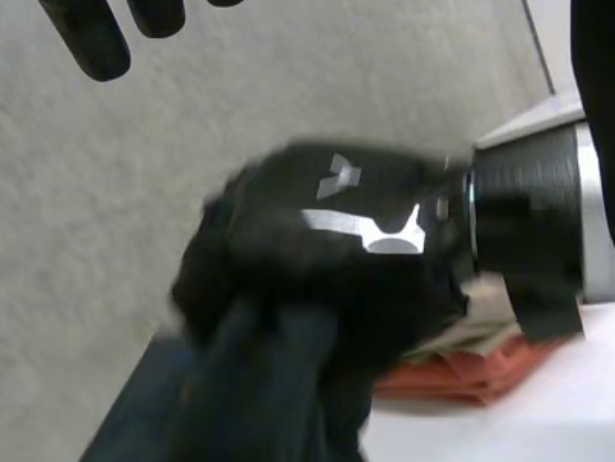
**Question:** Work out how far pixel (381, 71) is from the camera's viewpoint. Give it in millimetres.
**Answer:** 1366 millimetres

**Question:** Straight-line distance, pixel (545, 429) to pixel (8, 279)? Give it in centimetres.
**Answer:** 53.5 centimetres

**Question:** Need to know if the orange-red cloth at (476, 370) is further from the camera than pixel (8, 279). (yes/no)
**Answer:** no

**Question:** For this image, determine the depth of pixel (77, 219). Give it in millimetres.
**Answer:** 706 millimetres

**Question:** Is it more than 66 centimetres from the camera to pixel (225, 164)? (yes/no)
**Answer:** yes

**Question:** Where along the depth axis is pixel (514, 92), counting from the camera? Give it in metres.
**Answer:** 2.146 metres

